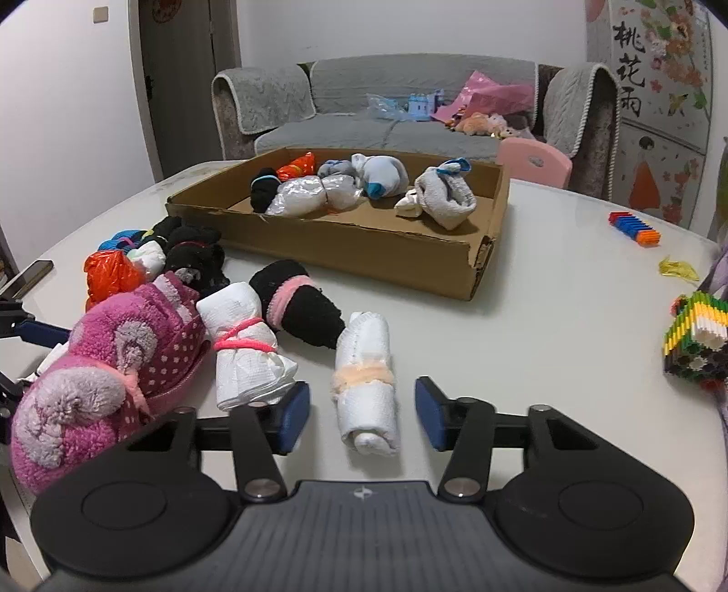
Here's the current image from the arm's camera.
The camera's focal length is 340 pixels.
Along the viewing direction, how far away is the surface at 315,143?
[1] 120 cm
[2] 210 cm
[1] 120 cm
Tell me how far into the scene the surface at 578,325 sits, measured from the camera.
[1] 20 cm
[2] 41 cm
[3] 182 cm
[4] 87 cm
[1] 20 cm
Depth check: which is nearer the camera, the surface at 434,196 or the surface at 370,392?
[1] the surface at 370,392
[2] the surface at 434,196
[1] the surface at 370,392
Find the depth of the surface at 479,475.
[1] 10 cm
[2] 6 cm
[2] 6 cm
Which is nearer in depth, the surface at 164,201 or the surface at 152,182?
[1] the surface at 164,201
[2] the surface at 152,182
[1] the surface at 164,201
